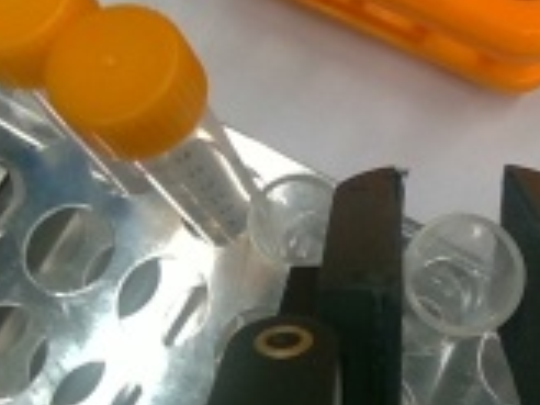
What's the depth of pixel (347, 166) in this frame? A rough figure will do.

23cm, roughly.

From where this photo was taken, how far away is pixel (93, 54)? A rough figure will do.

That's 11cm.

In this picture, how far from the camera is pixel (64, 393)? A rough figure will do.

About 15cm from the camera.

